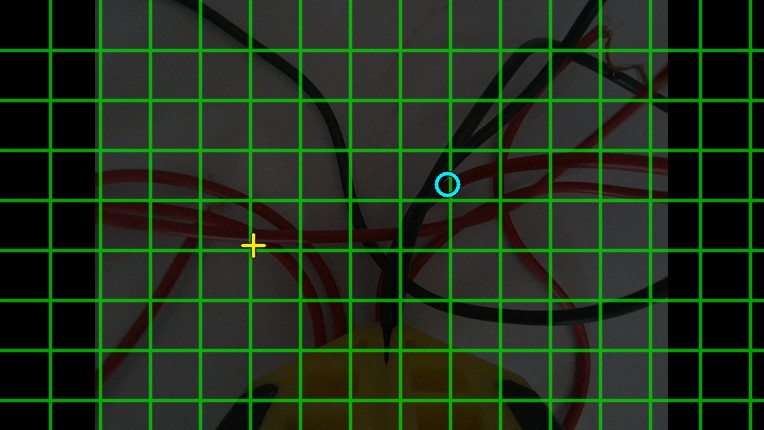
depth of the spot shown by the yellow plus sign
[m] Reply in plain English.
Measured from the camera, the spot shown by the yellow plus sign is 0.095 m away.
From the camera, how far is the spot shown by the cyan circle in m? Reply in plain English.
Relative to the camera, the spot shown by the cyan circle sits at a depth of 0.098 m.
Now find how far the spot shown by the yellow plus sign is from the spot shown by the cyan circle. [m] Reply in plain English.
The spot shown by the cyan circle and the spot shown by the yellow plus sign are 0.056 m apart.
